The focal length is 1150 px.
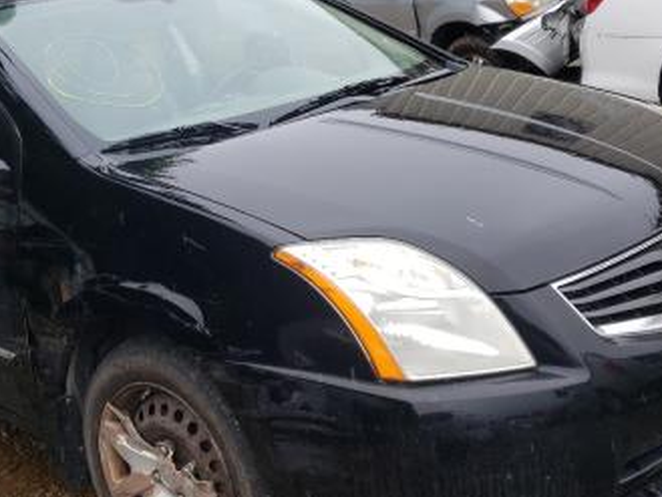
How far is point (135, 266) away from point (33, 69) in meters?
0.84

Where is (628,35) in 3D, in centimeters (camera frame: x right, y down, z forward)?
(167, -120, 655)

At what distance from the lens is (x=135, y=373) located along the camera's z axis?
267cm

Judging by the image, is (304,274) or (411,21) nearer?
(304,274)

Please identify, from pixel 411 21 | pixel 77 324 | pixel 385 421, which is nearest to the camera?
pixel 385 421

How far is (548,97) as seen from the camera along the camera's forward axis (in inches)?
132

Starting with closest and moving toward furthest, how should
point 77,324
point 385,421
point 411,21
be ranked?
point 385,421, point 77,324, point 411,21

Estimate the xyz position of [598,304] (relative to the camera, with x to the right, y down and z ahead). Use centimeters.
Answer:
(55, 11, 241)

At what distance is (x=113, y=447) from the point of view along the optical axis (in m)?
2.83

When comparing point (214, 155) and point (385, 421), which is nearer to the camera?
point (385, 421)

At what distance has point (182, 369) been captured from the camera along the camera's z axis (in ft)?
8.39

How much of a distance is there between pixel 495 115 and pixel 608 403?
3.36 feet

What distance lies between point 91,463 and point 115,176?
742 millimetres

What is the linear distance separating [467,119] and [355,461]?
111cm

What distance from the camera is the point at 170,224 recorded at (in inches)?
103

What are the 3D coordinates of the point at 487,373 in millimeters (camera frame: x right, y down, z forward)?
(308, 246, 2315)

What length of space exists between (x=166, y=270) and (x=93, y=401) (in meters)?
0.46

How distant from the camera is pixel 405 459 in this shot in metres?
2.30

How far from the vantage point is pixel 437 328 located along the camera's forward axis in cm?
234

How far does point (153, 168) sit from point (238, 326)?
1.92 ft

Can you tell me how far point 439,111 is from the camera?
3.15m

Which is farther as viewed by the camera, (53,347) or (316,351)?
(53,347)

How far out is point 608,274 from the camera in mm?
2445
